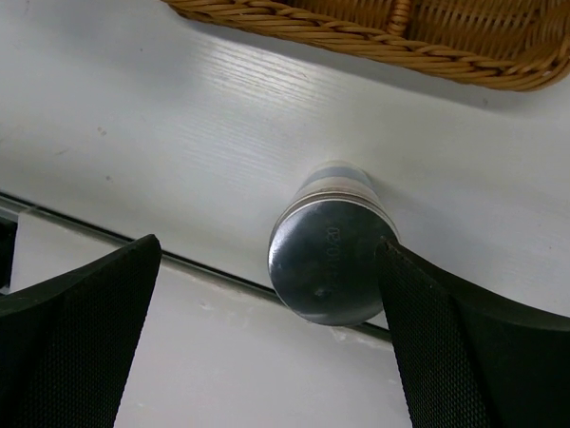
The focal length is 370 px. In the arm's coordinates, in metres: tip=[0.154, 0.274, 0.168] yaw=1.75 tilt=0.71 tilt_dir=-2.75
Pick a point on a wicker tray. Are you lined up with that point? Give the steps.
Wicker tray: at (491, 29)
Where the gripper would land if lowered straight down: (270, 239)
Error right in the picture ≈ 0.122 m
Error up in the picture ≈ 0.114 m
Picture right, in the arm's axes = (cos(yaw), sin(yaw)) = (cos(1.75), sin(1.75)) = (-0.178, 0.984)
Picture up, in the arm's axes = (-sin(yaw), cos(yaw)) = (-0.984, -0.178)
Move = error right * picture right + error up * picture up = 0.122 * (-0.178, 0.984) + 0.114 * (-0.984, -0.178) = (-0.134, 0.100) m
New position = tip + move = (0.154, 0.274) + (-0.134, 0.100) = (0.020, 0.374) m
Length of the move = sqrt((-0.134)^2 + 0.100^2) = 0.167 m
Lined up (within 0.02 m)? 0.167 >= 0.02, so no
